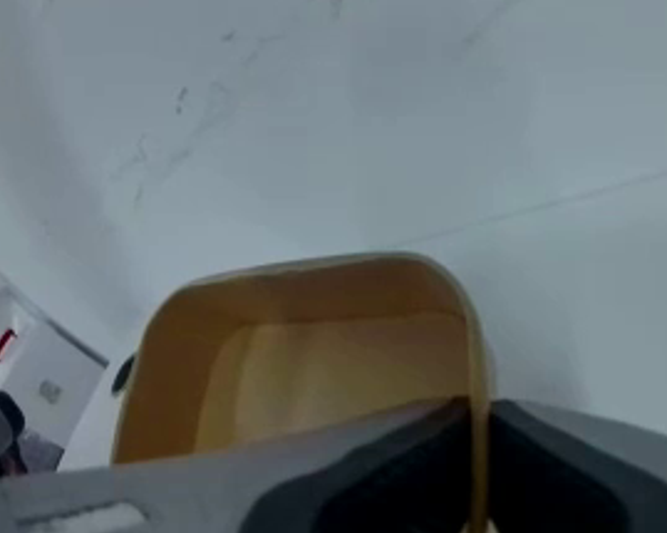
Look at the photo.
> Measure the straight-line distance from the surface at 273,211 to the surface at 343,26. Give it in inches.
I'd say 6.5 inches.
> Camera distance of the surface at 308,387? Give it in inches.
6.7 inches or so.
> how much behind the surface at 608,355 is the surface at 474,209
Give it in inches.
About 3.9 inches further away.
> How far is the surface at 273,211 from me, looking through this camera? Give it in inches.
It's roughly 12.4 inches from the lens.
> How far from the surface at 608,355 is the surface at 474,209? Give it in inches.
It comes to 5.2 inches.
